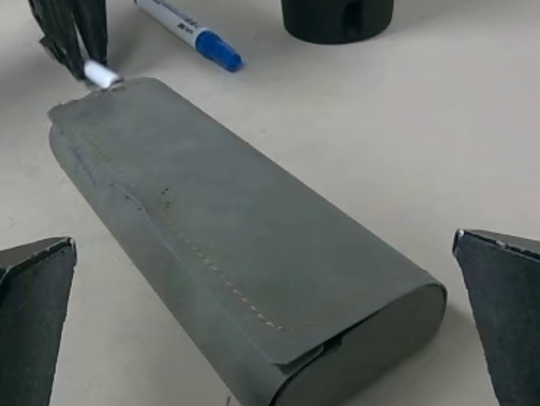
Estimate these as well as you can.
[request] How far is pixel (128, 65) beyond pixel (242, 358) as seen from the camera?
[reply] About 0.162 m further away.
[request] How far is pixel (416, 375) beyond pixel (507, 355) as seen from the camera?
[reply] About 0.056 m further away.
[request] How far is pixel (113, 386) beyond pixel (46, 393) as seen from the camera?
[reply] About 0.058 m further away.
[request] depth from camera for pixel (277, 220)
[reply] Pixel (277, 220) sits about 0.151 m away.
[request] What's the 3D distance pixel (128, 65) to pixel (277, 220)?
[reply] Just about 0.169 m.
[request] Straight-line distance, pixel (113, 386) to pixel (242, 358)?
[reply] Approximately 0.043 m.
